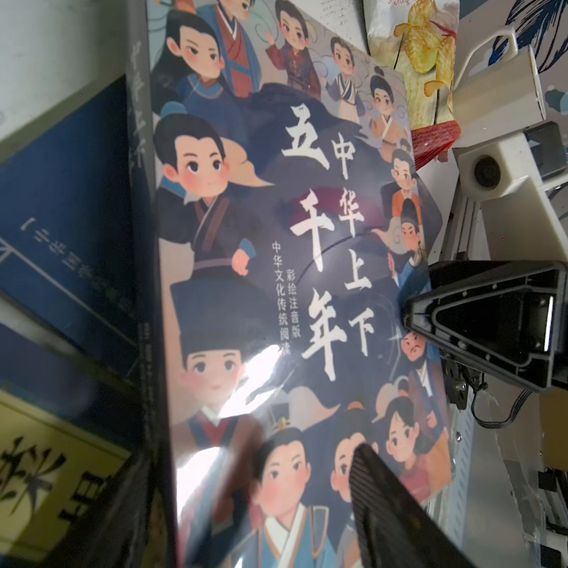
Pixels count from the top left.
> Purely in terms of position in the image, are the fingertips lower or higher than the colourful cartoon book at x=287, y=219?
lower
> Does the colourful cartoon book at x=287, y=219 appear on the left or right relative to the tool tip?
right
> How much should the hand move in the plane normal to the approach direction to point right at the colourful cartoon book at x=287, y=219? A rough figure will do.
0.02 m to the right and 0.05 m up
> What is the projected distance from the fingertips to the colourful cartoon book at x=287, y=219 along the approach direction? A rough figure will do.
approximately 0.06 m
